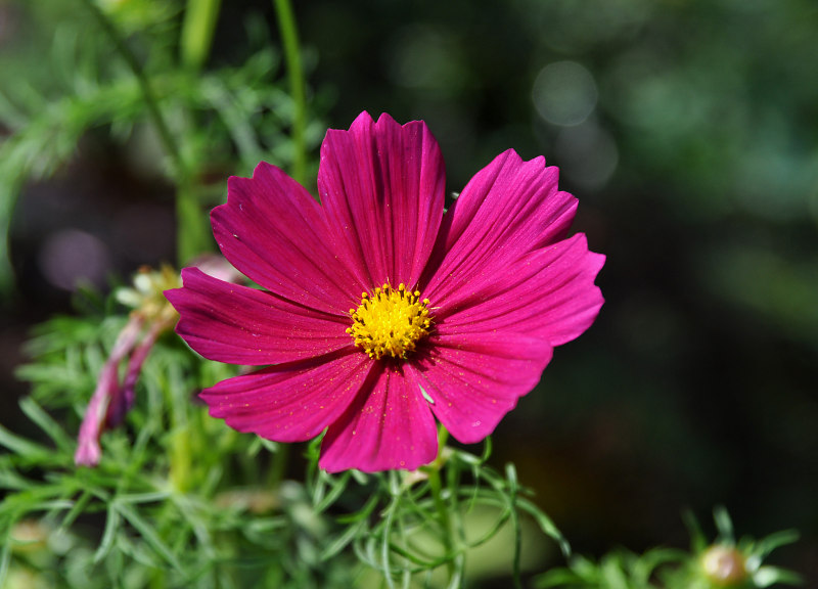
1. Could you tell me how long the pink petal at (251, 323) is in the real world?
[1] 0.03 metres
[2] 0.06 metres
1
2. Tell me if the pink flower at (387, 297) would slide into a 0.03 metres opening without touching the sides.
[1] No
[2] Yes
1
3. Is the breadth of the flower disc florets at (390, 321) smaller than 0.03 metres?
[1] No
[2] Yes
2
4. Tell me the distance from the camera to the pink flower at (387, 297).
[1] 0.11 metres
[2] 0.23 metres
2
